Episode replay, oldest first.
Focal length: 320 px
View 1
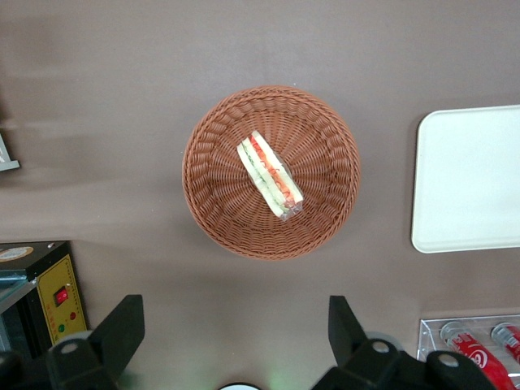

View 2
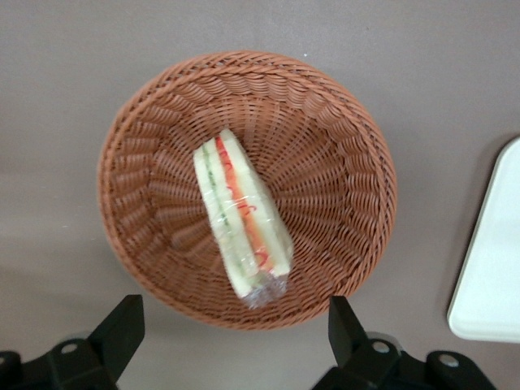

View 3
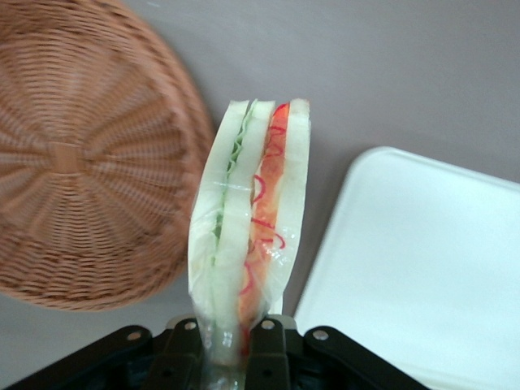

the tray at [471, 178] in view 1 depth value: 22.6 in.
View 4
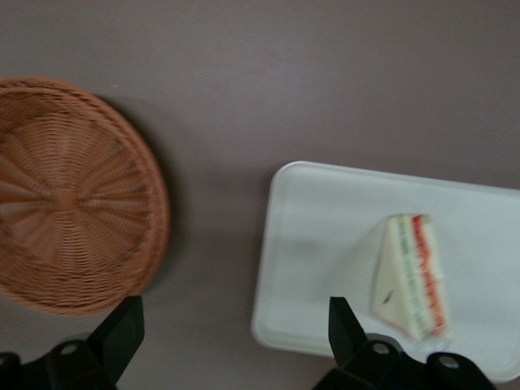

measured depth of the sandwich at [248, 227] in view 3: 5.1 in.
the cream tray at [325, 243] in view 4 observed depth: 16.3 in.
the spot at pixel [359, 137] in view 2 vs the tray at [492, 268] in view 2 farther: The tray at [492, 268] in view 2.
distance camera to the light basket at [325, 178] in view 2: 13.2 in.
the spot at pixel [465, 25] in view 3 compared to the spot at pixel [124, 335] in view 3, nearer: The spot at pixel [124, 335] in view 3.
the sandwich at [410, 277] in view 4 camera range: 13.9 in.
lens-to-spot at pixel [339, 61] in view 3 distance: 11.0 in.
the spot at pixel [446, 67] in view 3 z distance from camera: 11.0 in.
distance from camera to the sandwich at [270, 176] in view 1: 18.8 in.
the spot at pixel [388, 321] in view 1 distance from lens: 25.9 in.
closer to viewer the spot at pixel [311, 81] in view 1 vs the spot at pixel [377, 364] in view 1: The spot at pixel [377, 364] in view 1.
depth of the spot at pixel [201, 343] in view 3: 4.4 in.
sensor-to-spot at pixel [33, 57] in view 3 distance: 10.7 in.
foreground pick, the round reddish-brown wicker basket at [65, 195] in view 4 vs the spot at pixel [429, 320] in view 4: The spot at pixel [429, 320] in view 4.
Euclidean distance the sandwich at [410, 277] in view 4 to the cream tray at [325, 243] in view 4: 4.2 in.
